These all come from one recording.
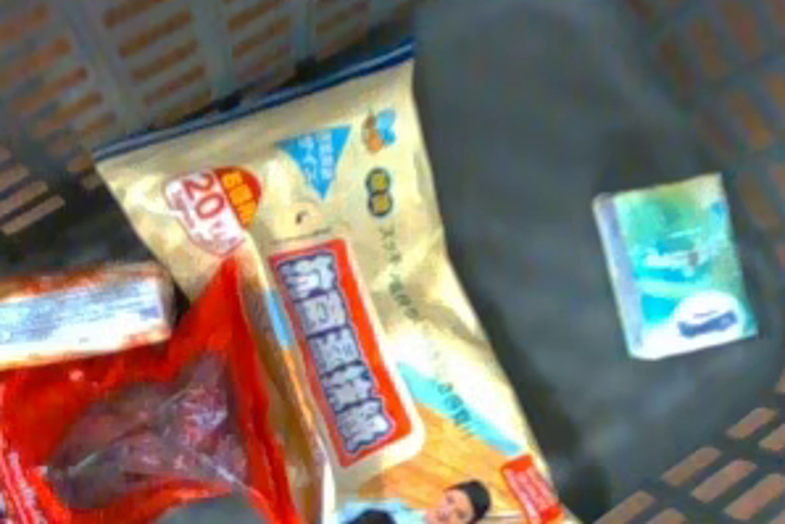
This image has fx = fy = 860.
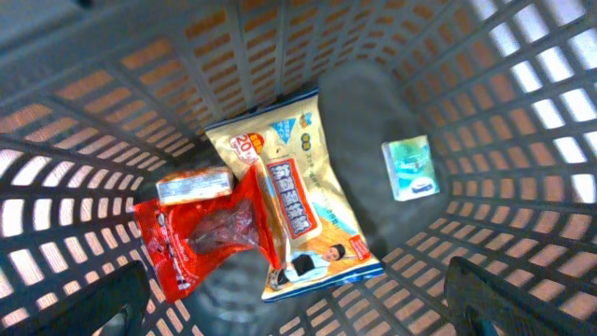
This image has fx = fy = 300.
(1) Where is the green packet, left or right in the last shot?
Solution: Right
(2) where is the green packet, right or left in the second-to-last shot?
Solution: Right
